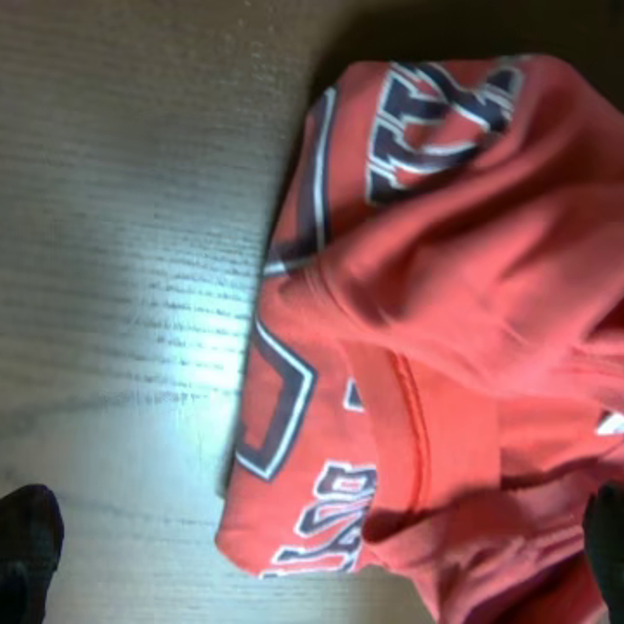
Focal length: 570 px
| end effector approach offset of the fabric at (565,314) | 5.1 cm. |
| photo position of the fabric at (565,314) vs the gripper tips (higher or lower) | Higher. |
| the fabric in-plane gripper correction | Right by 5.9 cm; up by 1.2 cm. |
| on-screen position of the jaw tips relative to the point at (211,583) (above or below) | Above. |
